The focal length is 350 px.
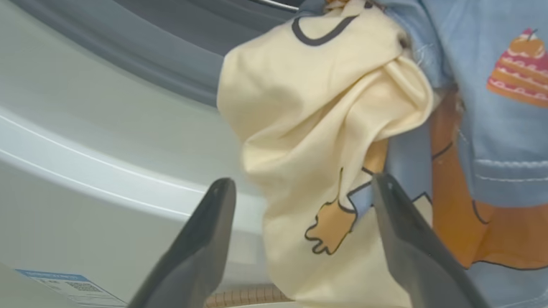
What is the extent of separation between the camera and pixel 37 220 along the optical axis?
223mm

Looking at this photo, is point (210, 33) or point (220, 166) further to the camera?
point (220, 166)

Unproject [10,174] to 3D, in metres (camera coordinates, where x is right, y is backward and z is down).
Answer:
(-0.129, -0.180, 0.010)

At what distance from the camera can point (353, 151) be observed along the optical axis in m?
0.122

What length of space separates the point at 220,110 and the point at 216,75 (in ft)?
0.048

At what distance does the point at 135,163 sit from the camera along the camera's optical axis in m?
0.195

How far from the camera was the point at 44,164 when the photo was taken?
0.181m

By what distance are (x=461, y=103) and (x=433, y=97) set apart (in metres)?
0.012

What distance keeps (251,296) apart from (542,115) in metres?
0.246

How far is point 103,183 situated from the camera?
0.194 metres

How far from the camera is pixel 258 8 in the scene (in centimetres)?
18.7

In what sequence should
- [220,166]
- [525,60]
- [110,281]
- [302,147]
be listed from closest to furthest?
[525,60], [302,147], [220,166], [110,281]

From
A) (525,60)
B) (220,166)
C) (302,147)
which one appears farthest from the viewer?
(220,166)

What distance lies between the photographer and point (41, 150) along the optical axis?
18.0 centimetres

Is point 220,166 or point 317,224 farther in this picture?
point 220,166

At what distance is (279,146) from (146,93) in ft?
0.210

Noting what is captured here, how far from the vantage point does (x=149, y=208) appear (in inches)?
7.95

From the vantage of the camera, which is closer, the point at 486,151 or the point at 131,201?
the point at 486,151

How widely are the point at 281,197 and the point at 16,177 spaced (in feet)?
0.448

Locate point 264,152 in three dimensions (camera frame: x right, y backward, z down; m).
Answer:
(-0.003, -0.139, -0.001)

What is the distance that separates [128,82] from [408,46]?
11.2 centimetres

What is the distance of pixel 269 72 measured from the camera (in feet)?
0.417

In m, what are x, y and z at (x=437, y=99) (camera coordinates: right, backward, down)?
(0.058, -0.120, -0.019)
